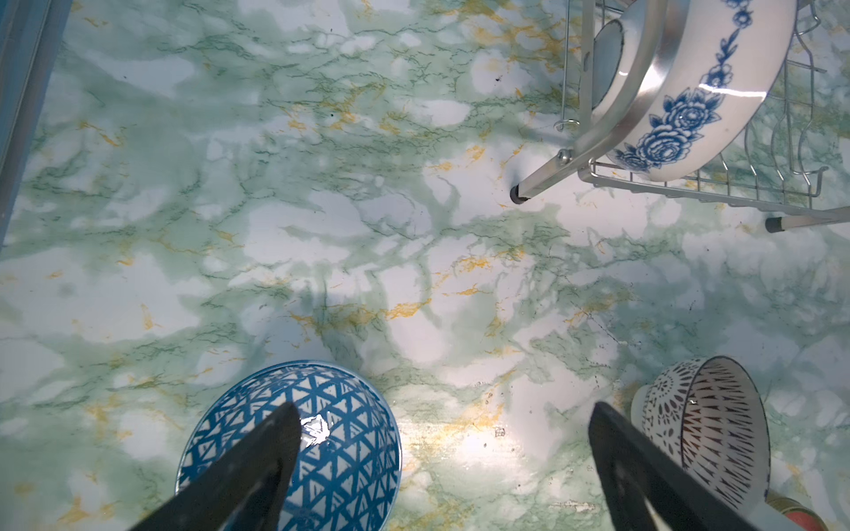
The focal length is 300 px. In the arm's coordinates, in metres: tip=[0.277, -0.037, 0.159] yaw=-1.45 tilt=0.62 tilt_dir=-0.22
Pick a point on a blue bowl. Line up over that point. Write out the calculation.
Blue bowl: pixel (343, 487)
Spot straight below the gripper: (395, 338)
Error right in the picture ≈ -0.037 m
Error up in the picture ≈ -0.091 m
Picture right, in the arm's axes = (cos(yaw), sin(yaw)) = (cos(-1.45), sin(-1.45)) = (0.121, -0.993)
Picture up, in the arm's axes = (-sin(yaw), cos(yaw)) = (0.993, 0.121)
Move = error right · picture right + error up · picture up = -0.037 · (0.121, -0.993) + (-0.091) · (0.993, 0.121) = (-0.095, 0.026) m
New position = tip + move = (0.277, -0.037) + (-0.095, 0.026) = (0.182, -0.011) m
Length of the move = √((-0.095)² + 0.026²) = 0.098 m
Lined up before moving (within 0.02 m)? 0.098 ≥ 0.02, so no
